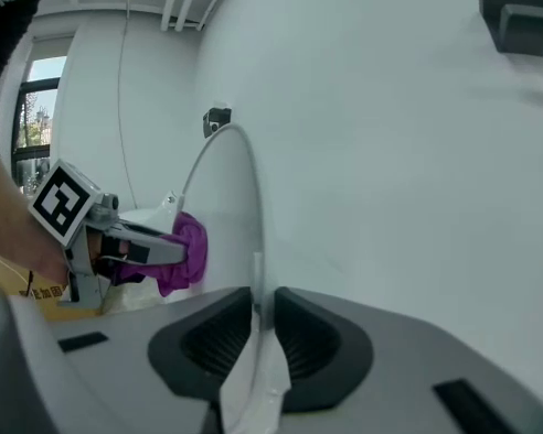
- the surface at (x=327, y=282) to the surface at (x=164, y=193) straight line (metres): 1.759
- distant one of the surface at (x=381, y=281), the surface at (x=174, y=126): surface at (x=174, y=126)
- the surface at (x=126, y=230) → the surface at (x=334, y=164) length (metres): 0.395
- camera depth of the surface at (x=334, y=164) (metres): 0.357
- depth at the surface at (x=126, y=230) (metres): 0.148
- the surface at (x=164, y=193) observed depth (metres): 1.545
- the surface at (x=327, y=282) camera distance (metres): 0.377
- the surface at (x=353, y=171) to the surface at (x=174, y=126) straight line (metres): 1.852
